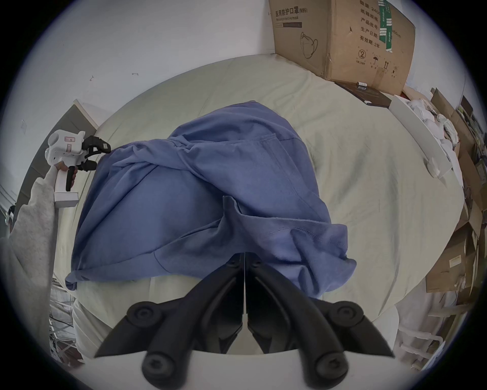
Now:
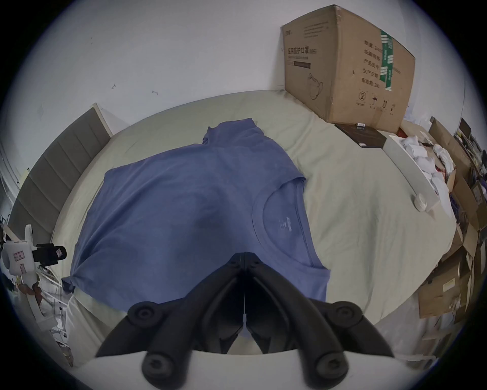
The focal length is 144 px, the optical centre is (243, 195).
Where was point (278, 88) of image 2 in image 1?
[268, 52]
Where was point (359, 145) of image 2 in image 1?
[364, 102]
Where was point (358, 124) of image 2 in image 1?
[360, 83]
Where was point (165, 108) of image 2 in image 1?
[148, 87]
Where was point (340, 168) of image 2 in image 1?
[347, 124]
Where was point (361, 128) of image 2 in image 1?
[362, 87]
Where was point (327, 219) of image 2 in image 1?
[342, 179]
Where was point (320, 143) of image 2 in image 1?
[322, 99]
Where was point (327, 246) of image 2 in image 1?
[346, 212]
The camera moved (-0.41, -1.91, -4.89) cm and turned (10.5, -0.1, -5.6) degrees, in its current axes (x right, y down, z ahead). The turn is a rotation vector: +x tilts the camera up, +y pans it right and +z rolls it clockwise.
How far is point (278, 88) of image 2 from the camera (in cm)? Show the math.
Same point in image 1: (268, 52)
Lens distortion: too large to triangulate
Depth by eye ≈ 82.3 cm
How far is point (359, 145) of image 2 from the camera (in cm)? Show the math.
Same point in image 1: (364, 102)
Lens distortion: too large to triangulate
Depth by eye ≈ 34.8 cm
